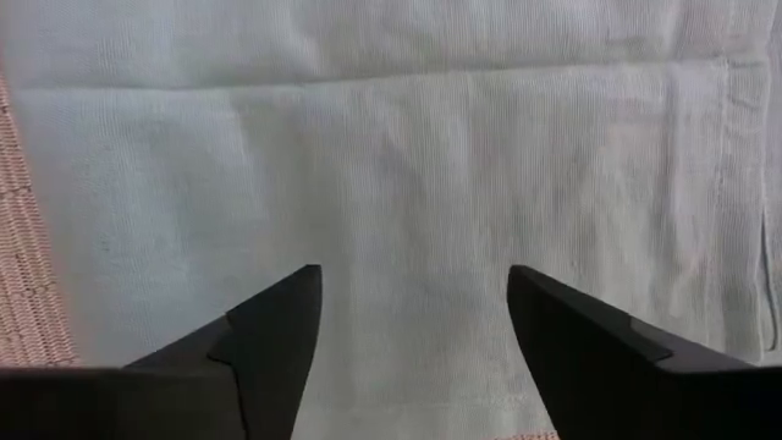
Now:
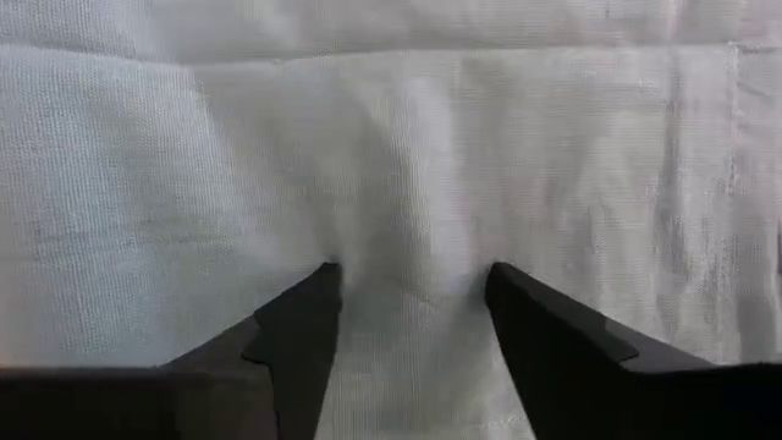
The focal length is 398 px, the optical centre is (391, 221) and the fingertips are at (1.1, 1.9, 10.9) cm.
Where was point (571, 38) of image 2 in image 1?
[575, 58]
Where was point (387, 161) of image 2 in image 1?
[407, 174]
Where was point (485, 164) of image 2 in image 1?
[496, 174]
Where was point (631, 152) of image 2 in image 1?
[628, 160]
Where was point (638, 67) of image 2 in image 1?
[636, 83]
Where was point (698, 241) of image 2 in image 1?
[688, 238]
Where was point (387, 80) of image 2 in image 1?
[405, 100]
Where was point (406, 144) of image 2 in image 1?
[423, 158]
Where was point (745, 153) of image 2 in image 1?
[734, 160]
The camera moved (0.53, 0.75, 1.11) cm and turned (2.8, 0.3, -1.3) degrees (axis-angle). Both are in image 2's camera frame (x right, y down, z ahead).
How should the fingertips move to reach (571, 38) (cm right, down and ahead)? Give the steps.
In image 1: (575, 58)
Lens distortion: small
Without the rotation = (575, 58) rotated by (-2.8, -0.3, 1.3) degrees = (573, 85)
Shift in y = 85 - 38 = 47 px
Pixels from centre = 85 - 221 = -136 px
Depth = (focal length * move down - pixels from centre * move ahead) / shift = (398 * 0.75 - (-136) * 1.11) / 47 = (298.5 - (-150.96)) / 47 = 449.46 / 47 = 9.6 cm
Right of the camera = (x - centre x) * depth / focal length = (571 - 391) * 9.6 / 398 = 4.3 cm
Down from the camera = (y - centre y) * depth / focal length = (38 - 221) * 9.6 / 398 = -4.4 cm
From the fingertips = (right, down, depth) - fingertips = (4.3, -4.4, 9.6) - (1.1, 1.9, 10.9) = (3.2, -6.3, -1.3) cm
Would closing now pinch that exact spot? no
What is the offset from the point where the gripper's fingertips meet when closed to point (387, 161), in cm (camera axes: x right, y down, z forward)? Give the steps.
In image 1: (407, 174)
Lens distortion: small
Without the rotation = (407, 174) rotated by (-2.8, -0.3, 1.3) degrees = (406, 194)
Shift in y = 194 - 161 = 33 px
Pixels from centre = 194 - 221 = -27 px
Depth = (focal length * move down - pixels from centre * move ahead) / shift = (398 * 0.75 - (-27) * 1.11) / 33 = (298.5 - (-29.97)) / 33 = 328.47 / 33 = 10.0 cm
Right of the camera = (x - centre x) * depth / focal length = (387 - 391) * 10.0 / 398 = -0.1 cm
Down from the camera = (y - centre y) * depth / focal length = (161 - 221) * 10.0 / 398 = -1.5 cm
From the fingertips = (right, down, depth) - fingertips = (-0.1, -1.5, 10.0) - (1.1, 1.9, 10.9) = (-1.2, -3.4, -0.9) cm
Would closing now pinch that exact spot? no
